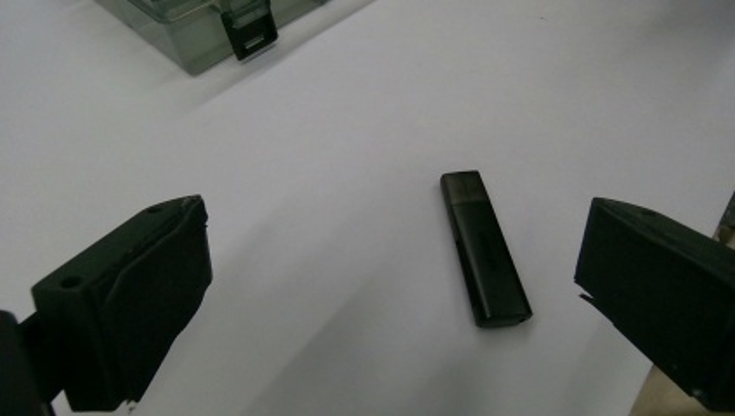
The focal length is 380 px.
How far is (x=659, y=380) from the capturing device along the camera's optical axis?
12.1cm

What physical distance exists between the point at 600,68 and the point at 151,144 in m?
0.234

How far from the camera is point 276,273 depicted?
0.139 m

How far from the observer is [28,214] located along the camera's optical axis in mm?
153

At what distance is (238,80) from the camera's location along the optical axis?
19.8 cm

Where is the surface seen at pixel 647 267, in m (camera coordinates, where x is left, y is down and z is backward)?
(-0.052, 0.011, -0.069)

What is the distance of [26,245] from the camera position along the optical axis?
0.476 ft

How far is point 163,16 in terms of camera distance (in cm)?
16.8

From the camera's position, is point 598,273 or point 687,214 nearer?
point 598,273

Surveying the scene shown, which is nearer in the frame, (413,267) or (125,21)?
(413,267)

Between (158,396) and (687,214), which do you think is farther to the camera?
(687,214)

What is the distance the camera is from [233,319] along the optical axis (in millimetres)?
130

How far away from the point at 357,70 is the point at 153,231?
0.509ft

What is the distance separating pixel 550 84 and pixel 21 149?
0.848ft

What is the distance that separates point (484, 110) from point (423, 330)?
0.113 m

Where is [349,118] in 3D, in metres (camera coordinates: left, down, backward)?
(0.009, -0.043, -0.182)

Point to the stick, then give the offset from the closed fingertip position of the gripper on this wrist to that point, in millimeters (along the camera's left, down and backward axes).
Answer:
(484, 252), offset (-32, 8, -20)

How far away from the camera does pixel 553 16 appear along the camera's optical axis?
230 mm
